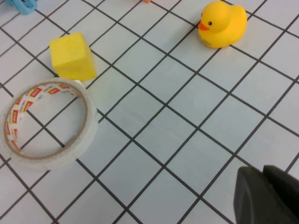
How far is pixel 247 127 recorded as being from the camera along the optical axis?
0.829 ft

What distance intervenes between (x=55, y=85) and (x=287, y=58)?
0.229m

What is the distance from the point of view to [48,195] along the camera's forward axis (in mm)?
249

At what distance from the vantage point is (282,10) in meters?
0.308

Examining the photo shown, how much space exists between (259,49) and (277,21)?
4.3 centimetres

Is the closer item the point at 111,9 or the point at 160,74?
the point at 160,74

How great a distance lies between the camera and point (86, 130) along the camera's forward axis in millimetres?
257

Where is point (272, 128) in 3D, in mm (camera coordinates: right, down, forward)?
(106, 12, 249)

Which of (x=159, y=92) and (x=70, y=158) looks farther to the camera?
(x=159, y=92)

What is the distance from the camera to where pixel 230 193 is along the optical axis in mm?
229

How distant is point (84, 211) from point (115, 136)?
0.230ft

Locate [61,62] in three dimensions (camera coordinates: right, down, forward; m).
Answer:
(-0.084, -0.050, 0.272)

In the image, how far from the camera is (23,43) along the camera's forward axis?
13.32 inches

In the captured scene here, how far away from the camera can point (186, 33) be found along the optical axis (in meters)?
0.312

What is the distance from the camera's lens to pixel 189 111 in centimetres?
26.7

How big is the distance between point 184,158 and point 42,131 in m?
0.140

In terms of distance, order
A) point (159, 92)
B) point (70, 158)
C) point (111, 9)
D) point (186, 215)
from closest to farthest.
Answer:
point (186, 215) → point (70, 158) → point (159, 92) → point (111, 9)
